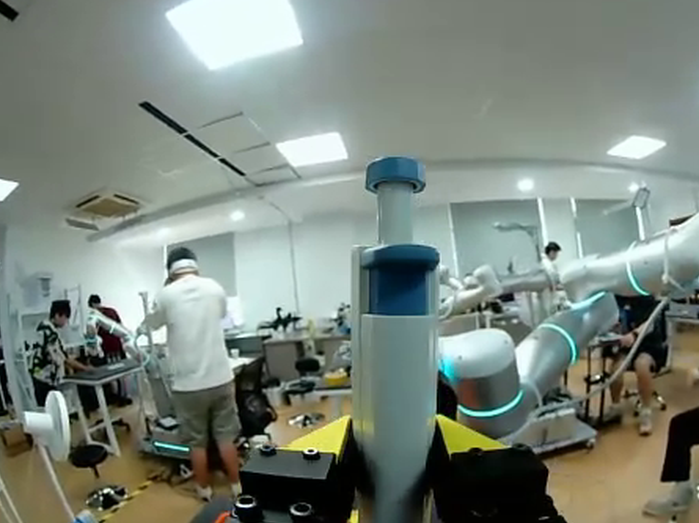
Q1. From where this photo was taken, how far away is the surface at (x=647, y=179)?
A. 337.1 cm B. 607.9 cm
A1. A

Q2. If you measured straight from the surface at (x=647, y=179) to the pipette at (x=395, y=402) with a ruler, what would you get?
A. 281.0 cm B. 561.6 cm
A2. B

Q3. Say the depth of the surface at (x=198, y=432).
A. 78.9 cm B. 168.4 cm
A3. B

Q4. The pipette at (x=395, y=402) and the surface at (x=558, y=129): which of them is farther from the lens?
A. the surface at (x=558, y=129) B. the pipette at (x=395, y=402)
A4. A

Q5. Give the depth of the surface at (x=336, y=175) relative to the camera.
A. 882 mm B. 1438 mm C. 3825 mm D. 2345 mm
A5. C

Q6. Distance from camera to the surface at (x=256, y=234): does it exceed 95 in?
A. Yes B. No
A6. A

